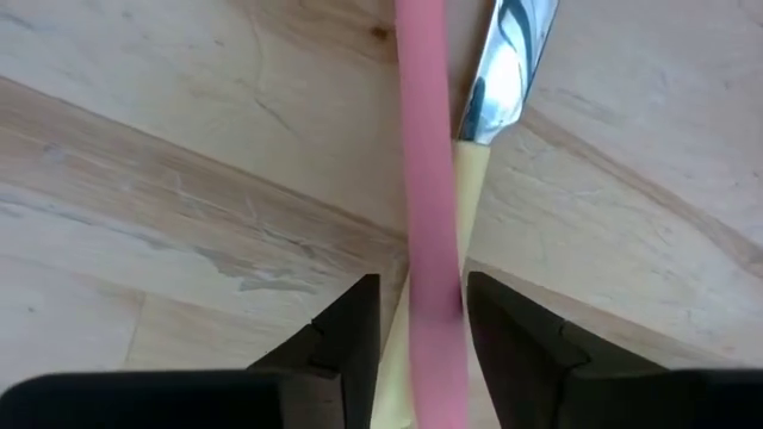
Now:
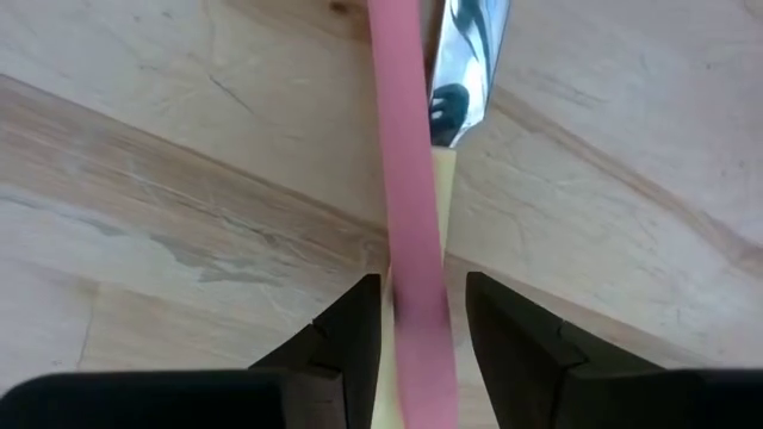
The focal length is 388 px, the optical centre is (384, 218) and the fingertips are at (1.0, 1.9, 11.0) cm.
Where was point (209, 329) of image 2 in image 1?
[246, 334]
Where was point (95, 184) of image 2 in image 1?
[146, 201]
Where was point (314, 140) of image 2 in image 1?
[349, 157]
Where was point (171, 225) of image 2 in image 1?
[214, 239]
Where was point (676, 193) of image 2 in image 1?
[691, 202]
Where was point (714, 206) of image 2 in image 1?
[727, 214]
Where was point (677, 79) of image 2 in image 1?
[696, 95]
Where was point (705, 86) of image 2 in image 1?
[722, 102]
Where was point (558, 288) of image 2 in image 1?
[574, 292]
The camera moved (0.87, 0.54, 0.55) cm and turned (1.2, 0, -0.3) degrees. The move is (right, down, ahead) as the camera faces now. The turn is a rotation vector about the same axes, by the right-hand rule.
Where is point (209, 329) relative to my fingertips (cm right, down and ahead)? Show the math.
In image 1: (246, 334)
Lens distortion: small
Without the rotation = (246, 334) rotated by (-1.2, 0, 0.3) degrees = (244, 342)
Shift in x = 244 - 209 = 35 px
Pixels from centre = 244 - 384 = -140 px
Depth = (focal length × move right - pixels from centre × move ahead) / shift = (388 × 0.87 - (-140) × 0.55) / 35 = (337.56 - (-77)) / 35 = 414.56 / 35 = 11.8 cm
Right of the camera = (x - centre x) × depth / focal length = (209 - 384) × 11.8 / 388 = -5.3 cm
Down from the camera = (y - centre y) × depth / focal length = (329 - 218) × 11.8 / 388 = 3.4 cm
From the fingertips = (right, down, depth) - fingertips = (-5.3, 3.4, 11.8) - (1.0, 1.9, 11.0) = (-6.3, 1.5, 0.8) cm
Between the fingers? no
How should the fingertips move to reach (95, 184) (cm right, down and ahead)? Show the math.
In image 1: (146, 201)
Lens distortion: small
Without the rotation = (146, 201) rotated by (-1.2, 0, 0.3) degrees = (146, 208)
Shift in x = 146 - 95 = 51 px
Pixels from centre = 146 - 384 = -238 px
Depth = (focal length × move right - pixels from centre × move ahead) / shift = (388 × 0.87 - (-238) × 0.55) / 51 = (337.56 - (-130.9)) / 51 = 468.46 / 51 = 9.2 cm
Right of the camera = (x - centre x) × depth / focal length = (95 - 384) × 9.2 / 388 = -6.9 cm
Down from the camera = (y - centre y) × depth / focal length = (184 - 218) × 9.2 / 388 = -0.8 cm
From the fingertips = (right, down, depth) - fingertips = (-6.9, -0.8, 9.2) - (1.0, 1.9, 11.0) = (-7.9, -2.7, -1.8) cm
Between the fingers? no
